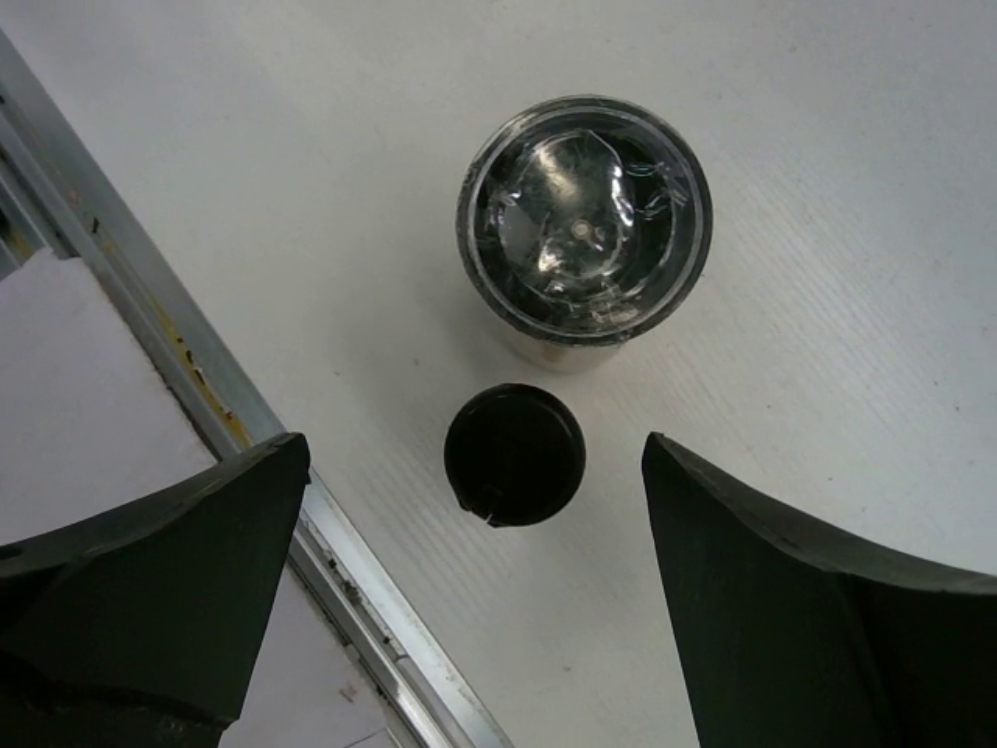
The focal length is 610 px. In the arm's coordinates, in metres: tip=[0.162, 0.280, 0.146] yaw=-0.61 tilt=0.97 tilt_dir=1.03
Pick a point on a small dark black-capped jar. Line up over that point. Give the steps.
Small dark black-capped jar: pixel (514, 455)
Spot straight below the gripper: (484, 448)
Offset right in the image ≈ 0.008 m
Offset up in the image ≈ -0.001 m
Image right, in the arm's axes = (cos(yaw), sin(yaw)) = (cos(-0.61), sin(-0.61)) = (0.820, -0.573)
Image up, in the arm's axes = (-sin(yaw), cos(yaw)) = (0.573, 0.820)
Move = offset right * image right + offset up * image up = 0.008 * (0.820, -0.573) + (-0.001) * (0.573, 0.820) = (0.006, -0.005) m
New position = tip + move = (0.162, 0.280) + (0.006, -0.005) = (0.168, 0.275) m
Distance to move = sqrt(0.006^2 + (-0.005)^2) = 0.008 m
Lined up before moving (within 0.02 m)? 0.008 < 0.02, so yes
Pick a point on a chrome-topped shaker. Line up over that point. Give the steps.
Chrome-topped shaker: pixel (583, 218)
Spot straight below the gripper: (484, 448)
Offset right in the image ≈ 0.027 m
Offset up in the image ≈ 0.056 m
Image right, in the arm's axes = (cos(yaw), sin(yaw)) = (cos(-0.61), sin(-0.61)) = (0.820, -0.573)
Image up, in the arm's axes = (-sin(yaw), cos(yaw)) = (0.573, 0.820)
Move = offset right * image right + offset up * image up = 0.027 * (0.820, -0.573) + 0.056 * (0.573, 0.820) = (0.054, 0.030) m
New position = tip + move = (0.162, 0.280) + (0.054, 0.030) = (0.216, 0.310) m
Distance to move = sqrt(0.054^2 + 0.030^2) = 0.062 m
Lined up before moving (within 0.02 m)? 0.062 >= 0.02, so no
